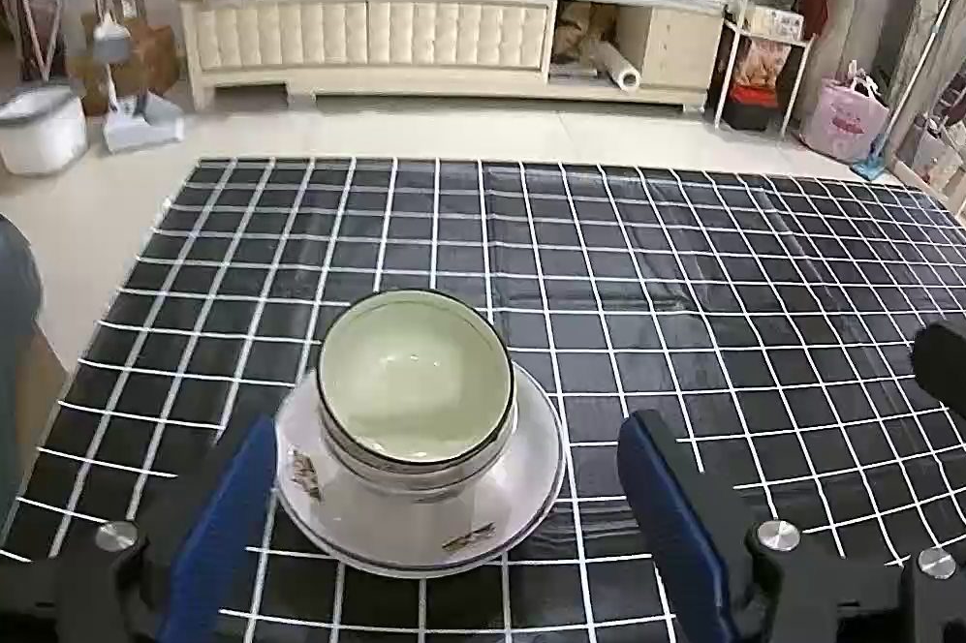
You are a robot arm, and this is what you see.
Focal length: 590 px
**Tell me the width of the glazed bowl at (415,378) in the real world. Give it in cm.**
Close to 10.3 cm.

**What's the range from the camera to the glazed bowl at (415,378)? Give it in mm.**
The depth is 328 mm.

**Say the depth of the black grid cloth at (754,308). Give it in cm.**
Estimated at 53.8 cm.

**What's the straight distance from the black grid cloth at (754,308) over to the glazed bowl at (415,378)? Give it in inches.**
I get 15.4 in.

